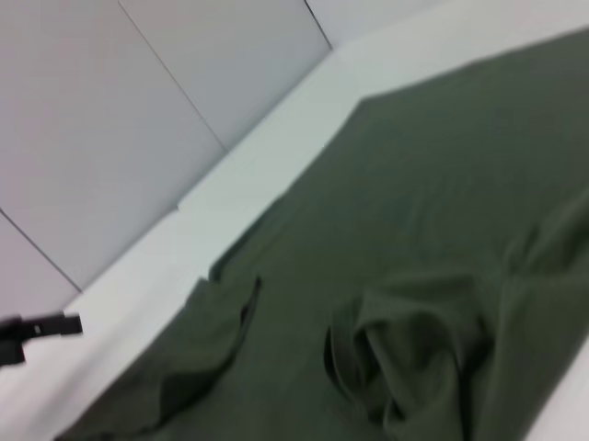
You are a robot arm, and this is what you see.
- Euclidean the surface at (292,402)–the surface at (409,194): 25.0 cm.
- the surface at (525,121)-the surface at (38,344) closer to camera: The surface at (525,121).
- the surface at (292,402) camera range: 39.3 cm.
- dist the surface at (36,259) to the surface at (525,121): 72.5 cm.
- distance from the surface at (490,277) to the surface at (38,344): 68.9 cm.
